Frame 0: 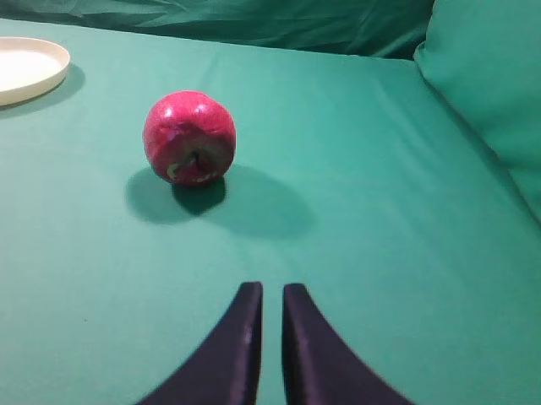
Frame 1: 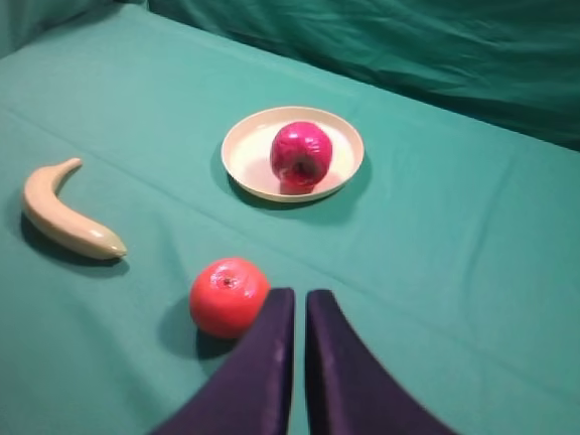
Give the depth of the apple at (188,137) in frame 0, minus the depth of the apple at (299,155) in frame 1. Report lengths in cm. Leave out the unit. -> -24.4
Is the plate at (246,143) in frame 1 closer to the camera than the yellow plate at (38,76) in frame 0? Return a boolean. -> False
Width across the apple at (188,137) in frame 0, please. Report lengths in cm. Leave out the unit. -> 7.5
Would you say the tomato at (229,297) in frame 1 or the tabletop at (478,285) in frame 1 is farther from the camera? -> tabletop
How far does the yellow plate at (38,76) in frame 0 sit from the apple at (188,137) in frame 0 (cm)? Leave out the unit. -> 30.7
